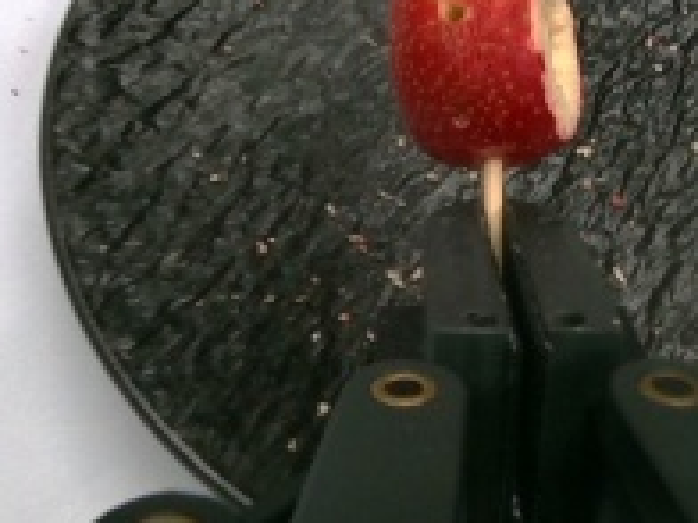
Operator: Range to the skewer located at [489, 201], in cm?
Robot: approximately 10.0 cm
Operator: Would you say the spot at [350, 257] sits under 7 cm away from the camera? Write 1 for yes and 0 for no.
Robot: 0
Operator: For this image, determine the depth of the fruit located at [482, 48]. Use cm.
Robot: approximately 8.8 cm
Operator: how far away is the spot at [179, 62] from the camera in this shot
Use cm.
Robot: approximately 17.3 cm
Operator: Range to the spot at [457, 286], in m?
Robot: approximately 0.086 m
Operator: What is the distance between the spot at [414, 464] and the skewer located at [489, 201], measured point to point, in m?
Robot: approximately 0.046 m
